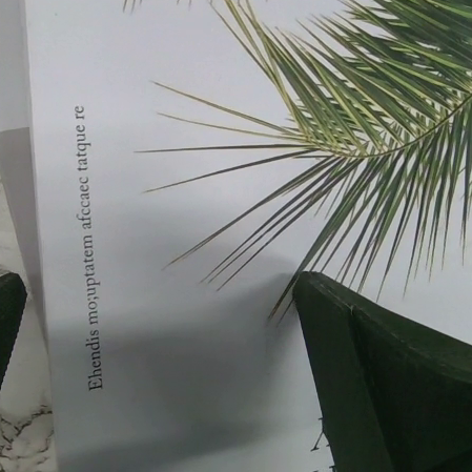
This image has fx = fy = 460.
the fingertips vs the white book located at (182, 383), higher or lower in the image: higher
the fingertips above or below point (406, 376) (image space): above
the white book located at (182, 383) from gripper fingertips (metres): 0.03
